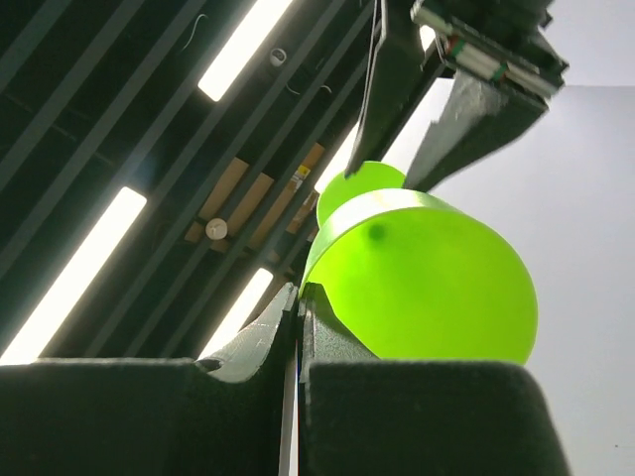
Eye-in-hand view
<question>Which one is less deep in the scene, the point at column 28, row 334 or the point at column 201, row 232?
1. the point at column 28, row 334 2. the point at column 201, row 232</question>
<answer>1</answer>
<question>camera to the point at column 596, row 314 distance pls
1. 40 cm 2. 63 cm</question>
<answer>2</answer>
<question>Which has the lower depth value, the point at column 217, row 235 or the point at column 546, row 223?
1. the point at column 217, row 235 2. the point at column 546, row 223</question>
<answer>2</answer>
<question>Depth estimate for the point at column 102, row 239, please.
1. 270 cm 2. 151 cm</question>
<answer>2</answer>
